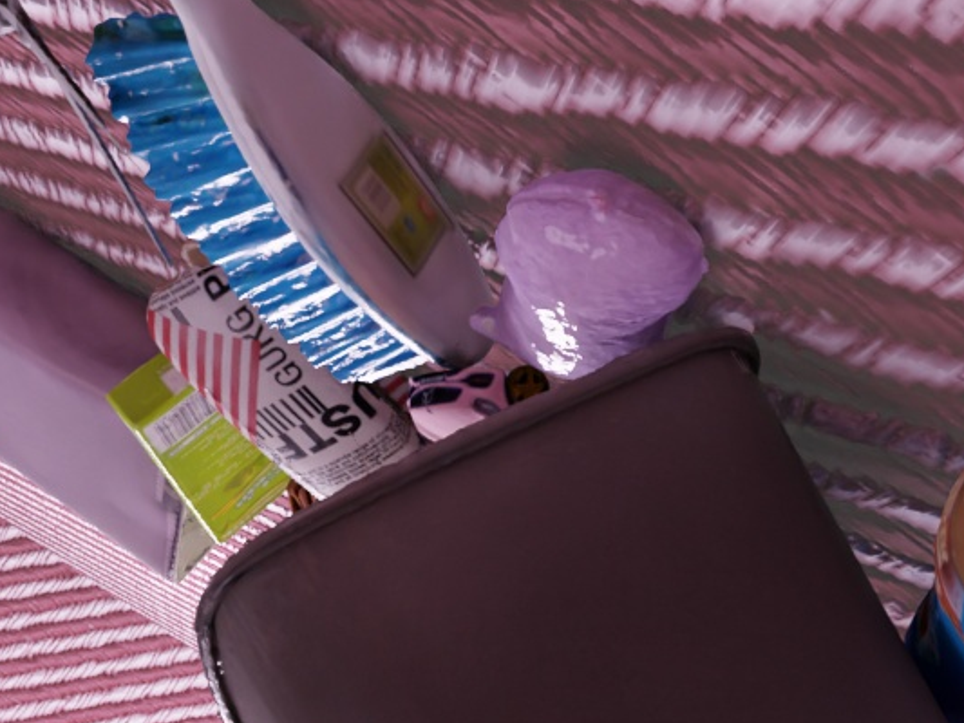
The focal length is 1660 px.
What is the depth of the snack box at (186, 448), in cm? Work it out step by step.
Opposite edges: (133, 371), (258, 514)
Physical span ≈ 9.5 cm
Apparent span = √((258 − 133)² + (514 − 371)²) = 190 px
Depth = focal length × physical span / apparent span = 1660 × 9.5 / 190 = 83.0 cm
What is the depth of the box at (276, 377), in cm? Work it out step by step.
Opposite edges: (155, 292), (379, 469)
Physical span ≈ 12.8 cm
Apparent span = √((379 − 155)² + (469 − 292)²) = 285 px
Depth = focal length × physical span / apparent span = 1660 × 12.8 / 285 = 74.6 cm
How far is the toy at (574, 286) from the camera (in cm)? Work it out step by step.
Opposite edges: (643, 185), (526, 362)
Physical span ≈ 6.4 cm
Apparent span = √((643 − 526)² + (362 − 185)²) = 212 px
Depth = focal length × physical span / apparent span = 1660 × 6.4 / 212 = 50.1 cm
